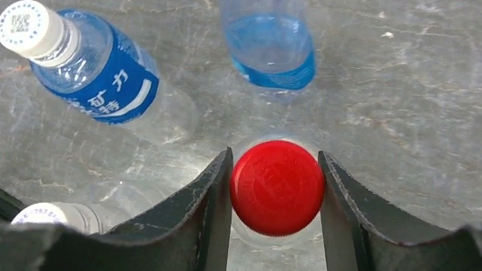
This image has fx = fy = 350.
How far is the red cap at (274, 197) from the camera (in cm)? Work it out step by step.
Physical span ≈ 3.2 cm
Opposite edges: (265, 234), (288, 142)
Span in the image = √((288 - 265)² + (234 - 142)²) = 95 px
Depth = focal length · physical span / span in the image = 350 · 3.2 / 95 = 11.8 cm
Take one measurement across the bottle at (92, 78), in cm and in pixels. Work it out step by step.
Physical span ≈ 5.7 cm
Opposite edges: (75, 106), (123, 33)
Span in the image = √((123 - 75)² + (106 - 33)²) = 87 px
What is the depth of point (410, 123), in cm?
36.8
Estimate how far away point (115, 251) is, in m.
0.043
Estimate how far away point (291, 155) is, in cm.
12.1
